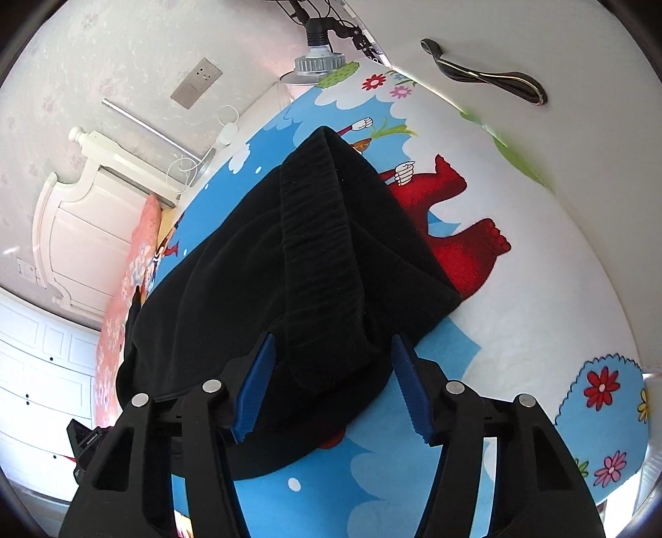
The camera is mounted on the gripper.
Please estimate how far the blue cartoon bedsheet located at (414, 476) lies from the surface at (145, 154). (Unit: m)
1.087 m.
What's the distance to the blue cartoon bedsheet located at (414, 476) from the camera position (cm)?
10.6 cm.
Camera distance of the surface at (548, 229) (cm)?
10.7 cm.
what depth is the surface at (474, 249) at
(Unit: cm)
13.4 cm.
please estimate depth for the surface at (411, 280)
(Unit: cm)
13.6 cm.
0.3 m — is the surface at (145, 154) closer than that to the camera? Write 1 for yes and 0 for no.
0
